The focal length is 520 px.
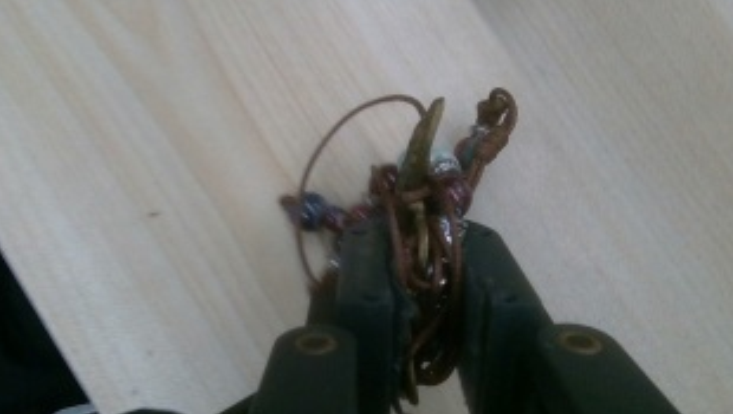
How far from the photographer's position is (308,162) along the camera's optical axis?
0.433ft

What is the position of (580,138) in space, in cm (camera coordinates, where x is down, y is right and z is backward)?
(-1.8, 5.5, -13.2)

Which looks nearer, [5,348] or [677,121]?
[677,121]

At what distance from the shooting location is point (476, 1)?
13.5cm

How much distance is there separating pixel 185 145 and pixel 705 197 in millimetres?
134

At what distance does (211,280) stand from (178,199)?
22 mm

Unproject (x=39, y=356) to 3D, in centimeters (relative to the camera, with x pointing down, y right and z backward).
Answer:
(5.8, -12.6, -19.6)

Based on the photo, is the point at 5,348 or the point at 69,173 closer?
the point at 69,173

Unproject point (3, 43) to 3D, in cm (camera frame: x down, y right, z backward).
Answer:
(-4.3, -9.5, -13.5)

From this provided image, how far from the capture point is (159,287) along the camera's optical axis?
13.0 cm

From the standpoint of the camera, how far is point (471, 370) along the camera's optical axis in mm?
79

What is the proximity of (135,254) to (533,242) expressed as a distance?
0.331 ft

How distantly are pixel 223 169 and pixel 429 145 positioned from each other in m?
0.055

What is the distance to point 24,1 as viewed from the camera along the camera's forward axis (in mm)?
136

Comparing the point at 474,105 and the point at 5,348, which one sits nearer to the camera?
the point at 474,105

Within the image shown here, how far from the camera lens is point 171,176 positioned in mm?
132

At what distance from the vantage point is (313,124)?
0.436 feet

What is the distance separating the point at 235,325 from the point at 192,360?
0.55 inches

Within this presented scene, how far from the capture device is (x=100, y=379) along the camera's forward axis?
0.128m

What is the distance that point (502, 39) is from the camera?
13.4 cm

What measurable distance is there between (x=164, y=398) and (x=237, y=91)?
80mm
